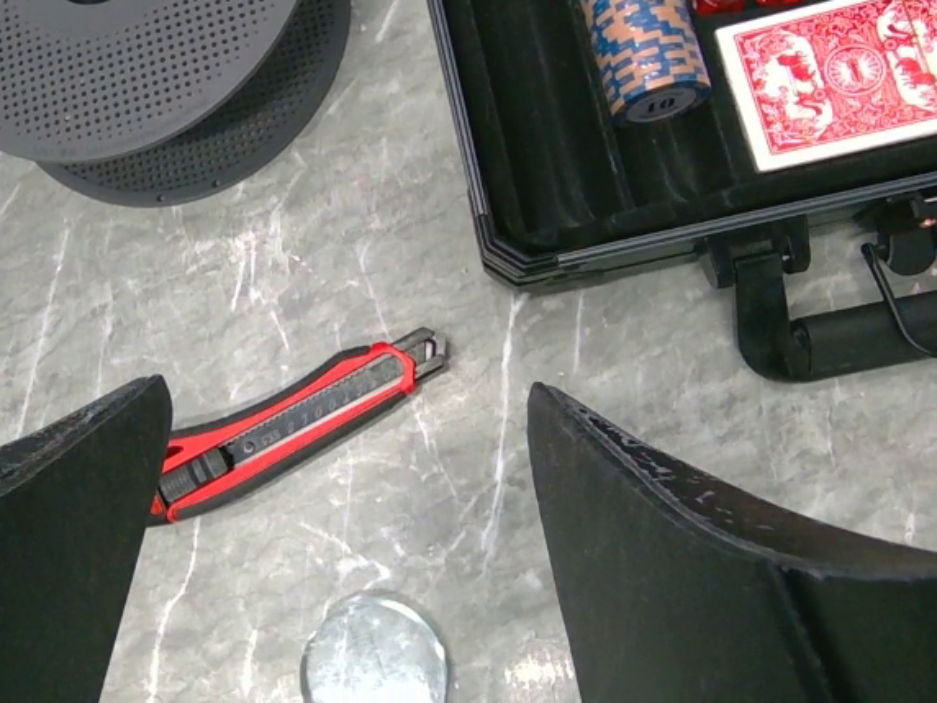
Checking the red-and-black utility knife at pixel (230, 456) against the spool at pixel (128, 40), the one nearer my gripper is the red-and-black utility knife.
